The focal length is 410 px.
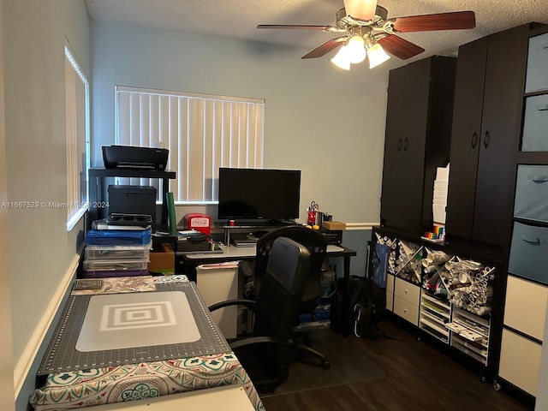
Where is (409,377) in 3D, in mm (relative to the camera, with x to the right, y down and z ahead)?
(937, 1185, 2807)

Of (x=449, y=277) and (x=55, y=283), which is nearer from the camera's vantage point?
(x=55, y=283)

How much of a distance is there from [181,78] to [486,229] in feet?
8.43

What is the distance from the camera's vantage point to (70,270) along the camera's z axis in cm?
198

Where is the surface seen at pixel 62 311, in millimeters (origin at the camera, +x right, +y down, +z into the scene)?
(-881, 440, 1690)

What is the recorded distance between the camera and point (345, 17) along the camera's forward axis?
2238 mm

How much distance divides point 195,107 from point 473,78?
2.14 m

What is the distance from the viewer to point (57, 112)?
5.42 ft

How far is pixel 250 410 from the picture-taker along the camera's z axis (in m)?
1.18

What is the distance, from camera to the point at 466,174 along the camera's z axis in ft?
9.89

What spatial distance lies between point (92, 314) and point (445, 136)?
2.97m

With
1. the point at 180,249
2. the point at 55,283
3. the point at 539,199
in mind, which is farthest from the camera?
the point at 180,249

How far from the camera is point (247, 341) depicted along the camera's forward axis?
1.85 metres

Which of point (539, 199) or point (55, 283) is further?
point (539, 199)

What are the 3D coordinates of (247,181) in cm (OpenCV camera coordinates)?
(-22, -20, 335)

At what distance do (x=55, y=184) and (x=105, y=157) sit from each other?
1085mm

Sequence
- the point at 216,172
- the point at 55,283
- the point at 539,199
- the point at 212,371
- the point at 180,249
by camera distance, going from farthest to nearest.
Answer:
1. the point at 216,172
2. the point at 180,249
3. the point at 539,199
4. the point at 55,283
5. the point at 212,371

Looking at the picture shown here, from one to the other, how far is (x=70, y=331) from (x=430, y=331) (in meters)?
2.75

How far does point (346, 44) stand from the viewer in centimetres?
242

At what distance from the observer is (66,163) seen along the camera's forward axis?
188cm

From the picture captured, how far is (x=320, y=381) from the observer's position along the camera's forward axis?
2.71 meters

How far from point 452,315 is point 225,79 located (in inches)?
102

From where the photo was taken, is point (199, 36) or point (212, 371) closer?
point (212, 371)
